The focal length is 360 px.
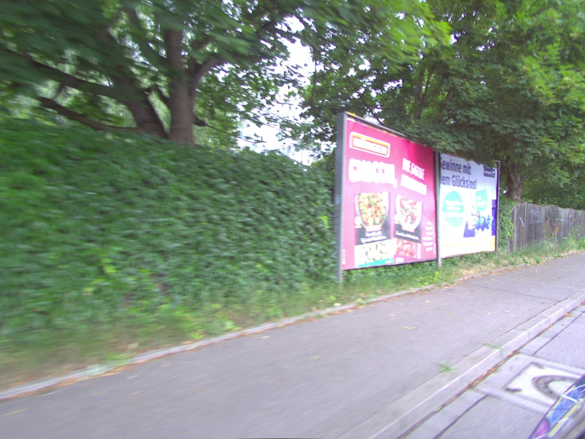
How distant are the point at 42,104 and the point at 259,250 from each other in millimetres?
3234

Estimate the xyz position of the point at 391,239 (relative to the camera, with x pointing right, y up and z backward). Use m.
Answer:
(1.99, -0.39, -7.40)

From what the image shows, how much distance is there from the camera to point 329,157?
23.4 ft

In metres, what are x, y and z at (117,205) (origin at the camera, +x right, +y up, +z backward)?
(-1.90, 0.15, -3.88)

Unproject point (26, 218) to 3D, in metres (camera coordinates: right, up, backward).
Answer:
(-2.44, 0.01, -3.25)

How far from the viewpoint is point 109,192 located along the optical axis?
3.84 metres

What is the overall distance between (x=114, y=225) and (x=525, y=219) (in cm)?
1440

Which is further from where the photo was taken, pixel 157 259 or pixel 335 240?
pixel 335 240

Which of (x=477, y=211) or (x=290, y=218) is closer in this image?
(x=290, y=218)

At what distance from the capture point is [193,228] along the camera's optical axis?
177 inches

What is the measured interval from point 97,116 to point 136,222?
2384 millimetres

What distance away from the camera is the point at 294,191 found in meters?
5.82

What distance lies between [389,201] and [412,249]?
4.31 feet

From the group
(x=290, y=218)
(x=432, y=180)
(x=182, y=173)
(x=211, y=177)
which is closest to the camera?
(x=182, y=173)

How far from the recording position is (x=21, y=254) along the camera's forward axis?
125 inches

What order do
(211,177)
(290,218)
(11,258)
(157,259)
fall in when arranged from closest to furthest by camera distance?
(11,258) < (157,259) < (211,177) < (290,218)

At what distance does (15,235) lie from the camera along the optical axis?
3149mm

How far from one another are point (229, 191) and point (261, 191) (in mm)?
559

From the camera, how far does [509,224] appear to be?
12359 mm

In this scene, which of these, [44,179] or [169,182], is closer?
[44,179]

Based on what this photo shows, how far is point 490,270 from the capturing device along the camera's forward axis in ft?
29.9

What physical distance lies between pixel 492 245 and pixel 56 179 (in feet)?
37.0

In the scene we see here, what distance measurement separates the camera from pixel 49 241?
3357mm
